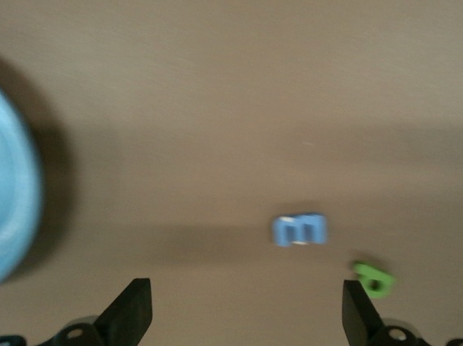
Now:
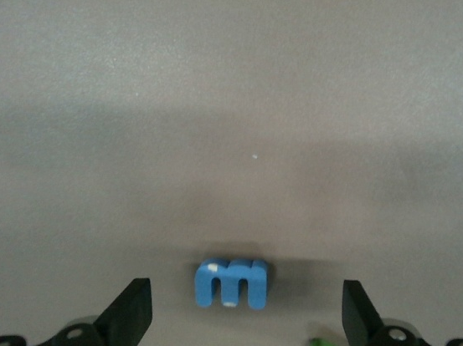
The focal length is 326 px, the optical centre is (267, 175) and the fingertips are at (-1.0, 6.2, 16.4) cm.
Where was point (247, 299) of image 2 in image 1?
[313, 237]
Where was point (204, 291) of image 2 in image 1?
[281, 235]
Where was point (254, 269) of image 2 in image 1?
[316, 217]
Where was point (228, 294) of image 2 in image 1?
[299, 236]
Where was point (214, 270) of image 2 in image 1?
[286, 220]
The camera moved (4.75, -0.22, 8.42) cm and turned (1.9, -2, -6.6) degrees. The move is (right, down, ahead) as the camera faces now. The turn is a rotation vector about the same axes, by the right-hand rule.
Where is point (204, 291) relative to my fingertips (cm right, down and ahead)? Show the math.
In image 1: (281, 235)
Lens distortion: small
Without the rotation = (281, 235) rotated by (-1.9, 2, 6.6) degrees = (285, 248)
Parallax in x = 285 - 204 = 81 px
Pixels from centre = 285 - 267 = 18 px
Depth = (focal length * move right - pixels from centre * move ahead) / parallax = (326 * 4.75 - 18 * 8.42) / 81 = (1548.5 - 151.56) / 81 = 1396.94 / 81 = 17.2 cm
Right of the camera = (x - centre x) * depth / focal length = (204 - 267) * 17.2 / 326 = -3.3 cm
Down from the camera = (y - centre y) * depth / focal length = (291 - 175) * 17.2 / 326 = 6.1 cm
From the fingertips = (right, down, depth) - fingertips = (-3.3, 6.1, 17.2) - (-1.0, 6.2, 16.4) = (-2.3, -0.1, 0.8) cm
Between the fingers? maybe
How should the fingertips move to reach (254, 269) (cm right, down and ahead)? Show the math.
In image 1: (316, 217)
Lens distortion: small
Without the rotation = (316, 217) rotated by (-1.9, 2, 6.6) degrees = (322, 234)
Parallax in x = 322 - 254 = 68 px
Pixels from centre = 322 - 267 = 55 px
Depth = (focal length * move right - pixels from centre * move ahead) / parallax = (326 * 4.75 - 55 * 8.42) / 68 = (1548.5 - 463.1) / 68 = 1085.4 / 68 = 16.0 cm
Right of the camera = (x - centre x) * depth / focal length = (254 - 267) * 16.0 / 326 = -0.6 cm
Down from the camera = (y - centre y) * depth / focal length = (269 - 175) * 16.0 / 326 = 4.6 cm
From the fingertips = (right, down, depth) - fingertips = (-0.6, 4.6, 16.0) - (-1.0, 6.2, 16.4) = (0.4, -1.6, -0.4) cm
Between the fingers? maybe
